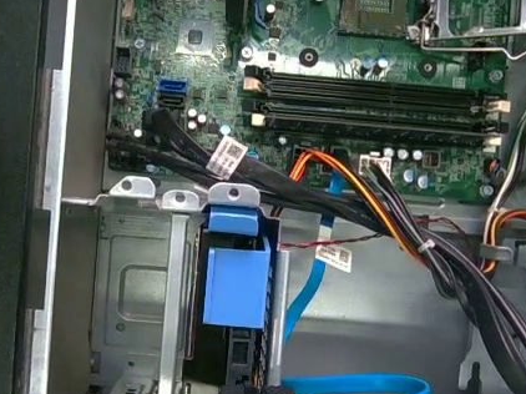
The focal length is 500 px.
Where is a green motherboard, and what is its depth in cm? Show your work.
Pixel: (334, 0)
Edge pixels: (118, 28), (505, 60)
Size in the image = sqrt((505 - 118)^2 + (60 - 28)^2) = 388 px
True size: about 24.6 cm
Depth = focal length * true size / size in the image = 500 * 24.6 / 388 = 31.7 cm
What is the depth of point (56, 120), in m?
0.158
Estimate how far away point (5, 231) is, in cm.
15.2
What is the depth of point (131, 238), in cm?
32.3
